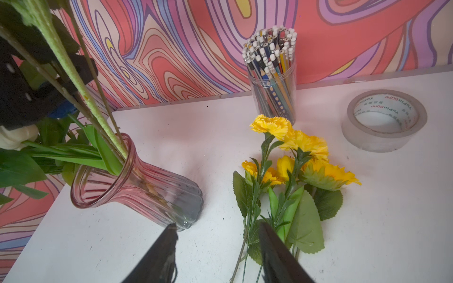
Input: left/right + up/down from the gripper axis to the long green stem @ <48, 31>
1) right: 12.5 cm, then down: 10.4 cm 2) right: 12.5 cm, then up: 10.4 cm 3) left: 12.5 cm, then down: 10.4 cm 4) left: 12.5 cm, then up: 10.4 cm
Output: 4)
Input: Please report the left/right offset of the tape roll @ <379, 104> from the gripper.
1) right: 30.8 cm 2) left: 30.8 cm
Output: 1)
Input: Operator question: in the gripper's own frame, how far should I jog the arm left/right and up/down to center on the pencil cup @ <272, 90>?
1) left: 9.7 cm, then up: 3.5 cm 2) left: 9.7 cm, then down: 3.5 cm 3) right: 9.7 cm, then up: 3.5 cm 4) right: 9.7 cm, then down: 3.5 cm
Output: 3)
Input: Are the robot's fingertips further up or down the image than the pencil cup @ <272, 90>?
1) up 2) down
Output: 2)
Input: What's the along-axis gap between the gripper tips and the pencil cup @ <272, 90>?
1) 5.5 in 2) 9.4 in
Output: 2)
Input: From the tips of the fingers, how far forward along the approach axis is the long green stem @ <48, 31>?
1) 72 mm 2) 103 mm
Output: 1)
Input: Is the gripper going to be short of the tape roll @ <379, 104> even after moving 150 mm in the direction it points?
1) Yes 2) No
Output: 1)
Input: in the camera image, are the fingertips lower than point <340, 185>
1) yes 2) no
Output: 1)
